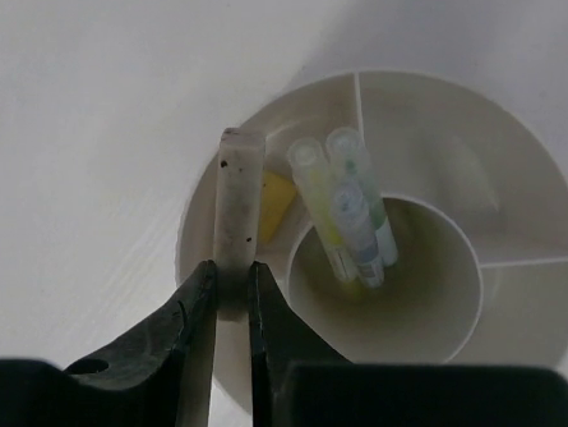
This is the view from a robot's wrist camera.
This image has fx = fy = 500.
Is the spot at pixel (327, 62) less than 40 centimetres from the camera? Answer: Yes
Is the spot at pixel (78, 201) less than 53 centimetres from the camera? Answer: Yes
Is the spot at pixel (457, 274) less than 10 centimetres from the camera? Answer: No
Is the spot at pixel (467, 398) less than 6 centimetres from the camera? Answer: Yes
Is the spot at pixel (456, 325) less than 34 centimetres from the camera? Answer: Yes
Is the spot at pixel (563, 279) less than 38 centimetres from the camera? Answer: Yes
